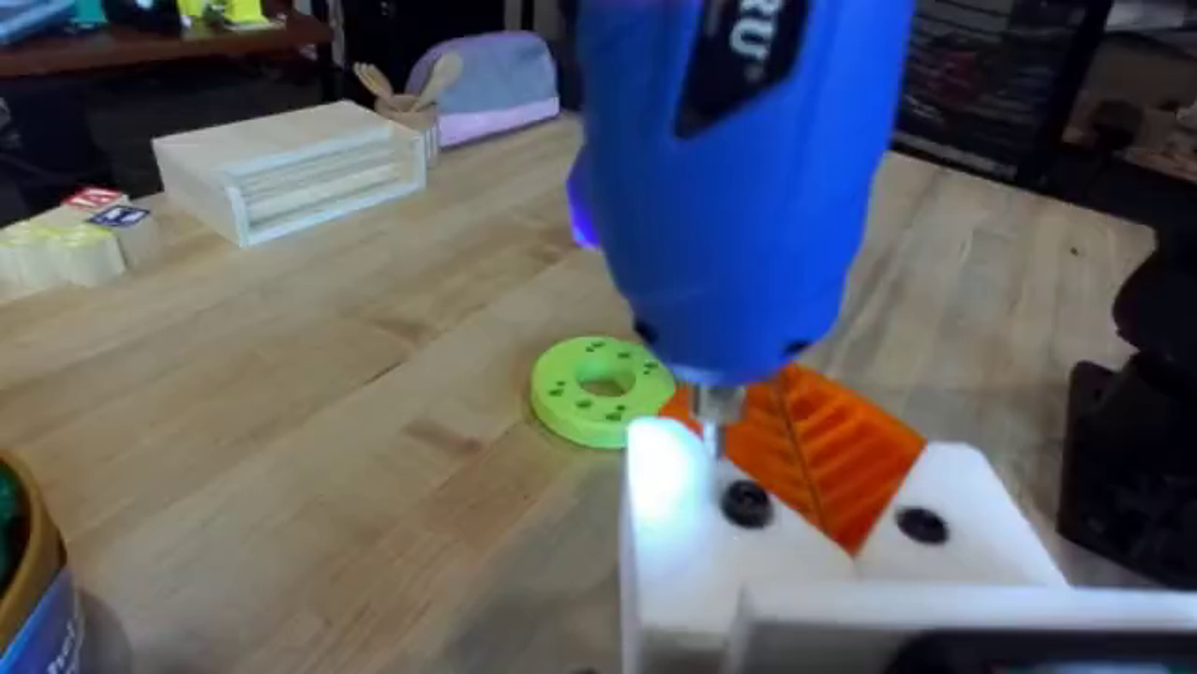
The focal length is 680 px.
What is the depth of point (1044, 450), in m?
0.45
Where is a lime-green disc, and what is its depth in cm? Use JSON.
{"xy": [601, 380], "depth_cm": 44.2}
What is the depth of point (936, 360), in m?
0.52
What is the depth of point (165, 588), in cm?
30.5
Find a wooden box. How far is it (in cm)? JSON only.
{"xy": [272, 175], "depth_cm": 55.0}
